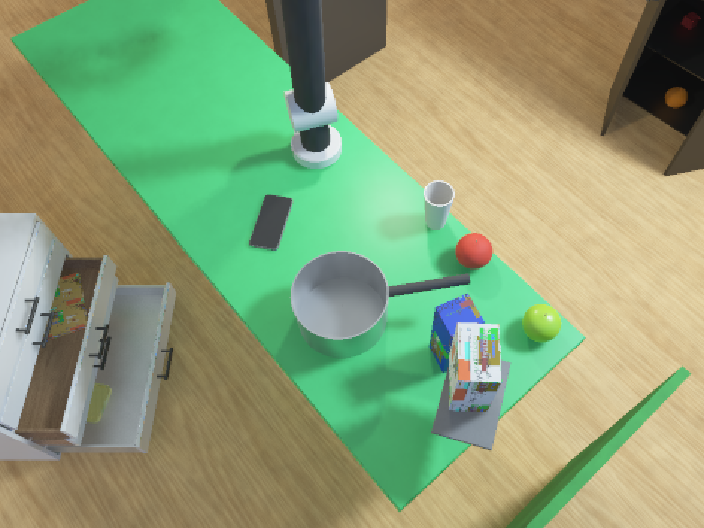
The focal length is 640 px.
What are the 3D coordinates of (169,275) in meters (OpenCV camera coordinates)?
(-0.624, 0.038, 2.239)

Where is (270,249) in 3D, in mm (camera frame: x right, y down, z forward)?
(-187, -33, 1498)

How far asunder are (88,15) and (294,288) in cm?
116.0

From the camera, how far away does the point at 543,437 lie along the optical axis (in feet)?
6.268

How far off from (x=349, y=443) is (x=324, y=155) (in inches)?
27.38

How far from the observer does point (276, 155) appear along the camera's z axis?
163.3 cm

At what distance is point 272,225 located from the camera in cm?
152.3

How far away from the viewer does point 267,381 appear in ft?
6.691

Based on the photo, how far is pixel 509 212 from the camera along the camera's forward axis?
2301 millimetres

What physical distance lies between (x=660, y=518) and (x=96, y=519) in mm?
1600

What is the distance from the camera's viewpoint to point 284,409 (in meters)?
1.993

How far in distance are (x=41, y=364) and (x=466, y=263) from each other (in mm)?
1270

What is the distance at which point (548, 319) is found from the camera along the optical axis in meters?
1.305

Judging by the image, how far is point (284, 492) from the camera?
187.5cm

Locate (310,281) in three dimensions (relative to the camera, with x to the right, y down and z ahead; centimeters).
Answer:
(-8.9, 3.7, 140.7)

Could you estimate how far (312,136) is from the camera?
1536 mm
